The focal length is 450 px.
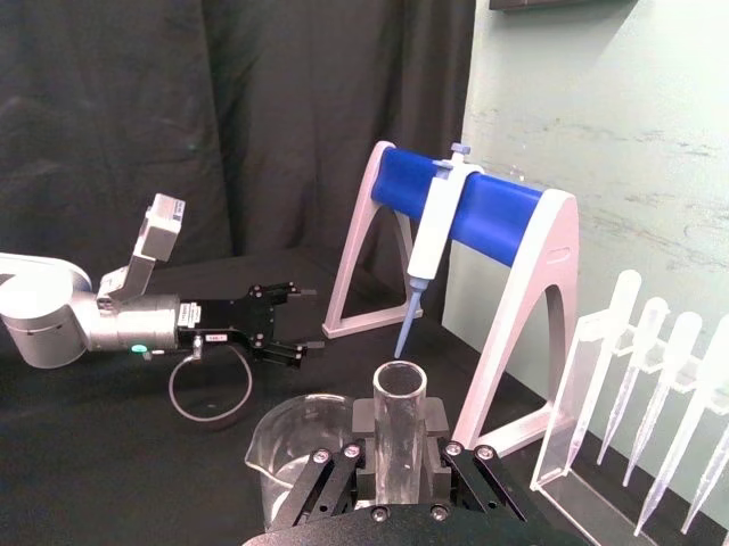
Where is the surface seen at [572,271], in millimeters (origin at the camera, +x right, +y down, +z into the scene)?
(185, -2, 397)

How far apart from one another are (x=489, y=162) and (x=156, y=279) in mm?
689

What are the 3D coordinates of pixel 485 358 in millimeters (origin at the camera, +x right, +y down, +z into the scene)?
(110, 77, 405)

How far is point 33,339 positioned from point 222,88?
0.534 m

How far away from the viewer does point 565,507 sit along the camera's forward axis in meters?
0.404

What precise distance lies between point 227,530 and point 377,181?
1.376 feet

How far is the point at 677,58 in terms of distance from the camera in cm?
61.2

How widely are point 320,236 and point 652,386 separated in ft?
2.220

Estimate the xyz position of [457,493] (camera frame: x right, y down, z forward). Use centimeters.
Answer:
(2.8, 6.6, 13.4)

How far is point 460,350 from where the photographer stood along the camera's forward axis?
2.096ft

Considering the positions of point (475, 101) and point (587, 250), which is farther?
point (475, 101)

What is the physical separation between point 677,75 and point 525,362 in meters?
0.583

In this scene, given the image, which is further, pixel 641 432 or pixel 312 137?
pixel 312 137

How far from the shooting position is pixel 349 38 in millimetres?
813

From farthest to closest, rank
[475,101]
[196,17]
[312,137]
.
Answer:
[475,101]
[312,137]
[196,17]

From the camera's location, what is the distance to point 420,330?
68.6 cm

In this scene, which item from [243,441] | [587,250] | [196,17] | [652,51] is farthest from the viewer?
[587,250]

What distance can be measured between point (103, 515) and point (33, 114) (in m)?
0.592

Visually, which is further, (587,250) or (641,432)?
(587,250)

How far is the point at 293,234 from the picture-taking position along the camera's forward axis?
0.955 metres

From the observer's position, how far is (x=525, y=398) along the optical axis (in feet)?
1.798

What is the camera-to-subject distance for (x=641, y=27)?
0.643 meters

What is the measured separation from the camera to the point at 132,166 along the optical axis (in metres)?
0.748
